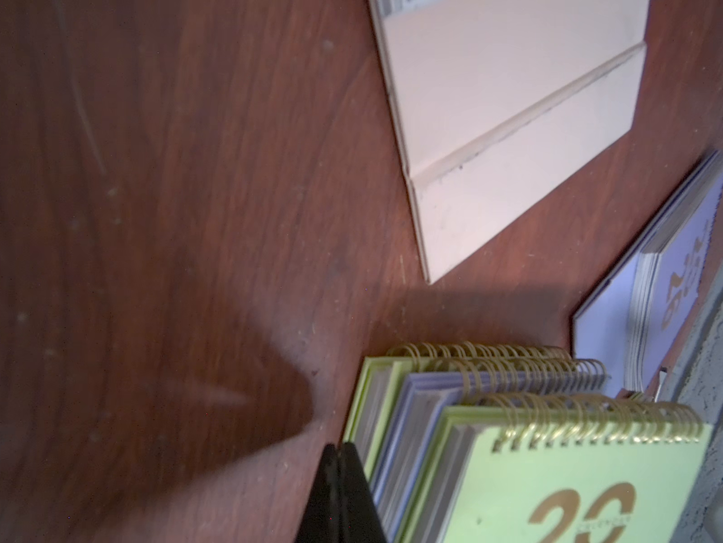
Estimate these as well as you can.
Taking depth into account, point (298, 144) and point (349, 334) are fifty-six millimetres apart.
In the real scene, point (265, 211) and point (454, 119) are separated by sixty-six millimetres, point to point.
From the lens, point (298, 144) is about seventy-four millimetres away.
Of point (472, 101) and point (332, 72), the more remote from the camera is point (472, 101).
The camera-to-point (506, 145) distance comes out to one hundred eighteen millimetres.
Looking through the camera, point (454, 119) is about ninety-eight millimetres away.
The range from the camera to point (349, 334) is one hundred millimetres.
